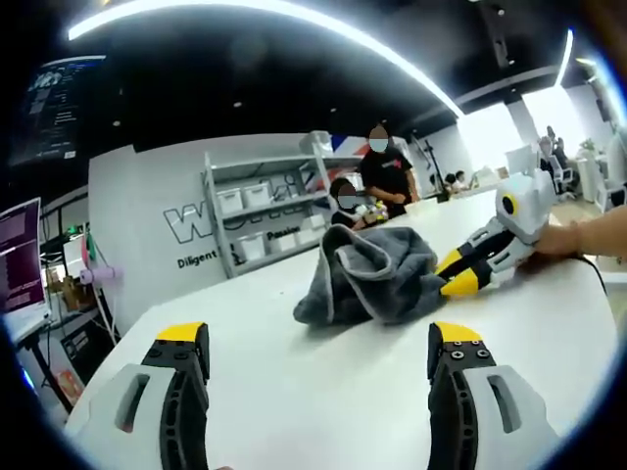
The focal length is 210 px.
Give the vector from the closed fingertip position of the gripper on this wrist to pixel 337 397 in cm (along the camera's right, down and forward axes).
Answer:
(1.9, 8.0, 0.5)

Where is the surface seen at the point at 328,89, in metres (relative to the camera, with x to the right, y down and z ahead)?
(0.170, -2.161, 2.556)

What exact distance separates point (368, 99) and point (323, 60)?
4.610 feet

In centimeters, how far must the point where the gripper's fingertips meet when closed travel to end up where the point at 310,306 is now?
12.7

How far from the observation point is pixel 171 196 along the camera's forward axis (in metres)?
2.182

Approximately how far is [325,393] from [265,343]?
14.4cm

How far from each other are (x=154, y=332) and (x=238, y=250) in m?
2.329

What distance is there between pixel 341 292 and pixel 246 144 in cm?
322.6

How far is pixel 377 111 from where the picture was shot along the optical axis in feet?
11.341

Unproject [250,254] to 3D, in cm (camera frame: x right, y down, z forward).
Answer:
(-76.1, 22.3, 227.4)

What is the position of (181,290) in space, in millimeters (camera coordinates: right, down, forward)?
(-1680, 693, 2113)

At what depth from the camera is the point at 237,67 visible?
5.376 feet

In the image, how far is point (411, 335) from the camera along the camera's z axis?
0.593 feet

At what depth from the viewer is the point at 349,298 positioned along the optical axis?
257mm

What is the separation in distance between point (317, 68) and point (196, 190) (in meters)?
2.266

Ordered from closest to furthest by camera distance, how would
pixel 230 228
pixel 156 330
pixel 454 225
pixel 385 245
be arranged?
pixel 385 245 < pixel 156 330 < pixel 454 225 < pixel 230 228

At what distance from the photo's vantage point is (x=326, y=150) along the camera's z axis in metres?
2.987

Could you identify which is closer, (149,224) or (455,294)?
(455,294)

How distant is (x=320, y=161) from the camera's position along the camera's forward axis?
2741mm

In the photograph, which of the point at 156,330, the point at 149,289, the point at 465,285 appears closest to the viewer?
the point at 465,285

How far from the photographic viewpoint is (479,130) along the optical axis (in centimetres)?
384.4

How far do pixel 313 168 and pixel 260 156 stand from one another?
938mm

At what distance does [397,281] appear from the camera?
0.216 metres

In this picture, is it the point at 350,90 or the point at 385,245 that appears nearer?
the point at 385,245

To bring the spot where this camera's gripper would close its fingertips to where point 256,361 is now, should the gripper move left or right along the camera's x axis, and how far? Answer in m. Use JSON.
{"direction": "left", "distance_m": 0.072}

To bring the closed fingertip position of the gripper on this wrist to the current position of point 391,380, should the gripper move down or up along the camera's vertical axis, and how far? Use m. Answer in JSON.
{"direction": "down", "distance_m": 0.068}

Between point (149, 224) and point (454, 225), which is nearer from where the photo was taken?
point (454, 225)
